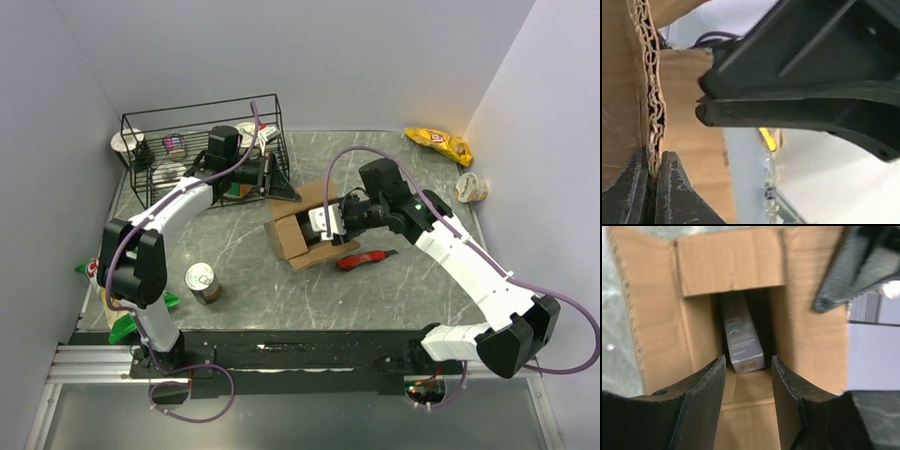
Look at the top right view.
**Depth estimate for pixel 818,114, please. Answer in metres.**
0.251

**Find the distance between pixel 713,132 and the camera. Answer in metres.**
0.268

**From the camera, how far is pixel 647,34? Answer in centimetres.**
14.1

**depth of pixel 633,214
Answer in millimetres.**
87

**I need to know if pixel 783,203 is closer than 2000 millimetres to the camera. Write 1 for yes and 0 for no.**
1

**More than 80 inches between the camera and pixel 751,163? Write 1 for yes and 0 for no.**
0

